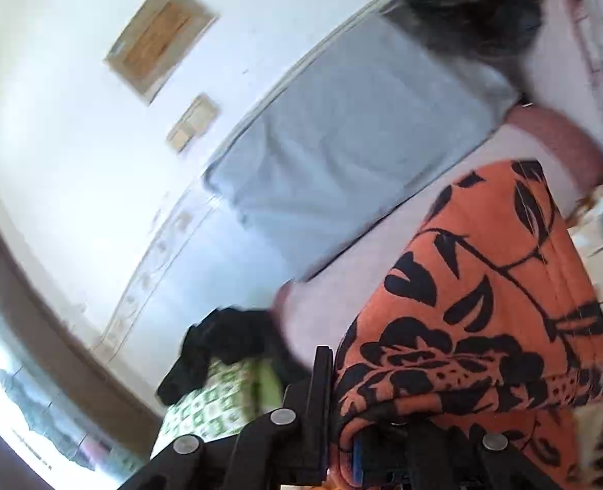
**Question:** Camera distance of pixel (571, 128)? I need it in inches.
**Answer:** 15.0

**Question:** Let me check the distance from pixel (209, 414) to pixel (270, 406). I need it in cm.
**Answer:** 13.4

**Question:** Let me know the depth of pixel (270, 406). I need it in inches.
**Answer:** 22.7

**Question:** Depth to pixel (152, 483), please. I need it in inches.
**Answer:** 1.8

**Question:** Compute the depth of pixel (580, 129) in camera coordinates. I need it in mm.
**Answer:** 374

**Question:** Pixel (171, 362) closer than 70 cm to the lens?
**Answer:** no

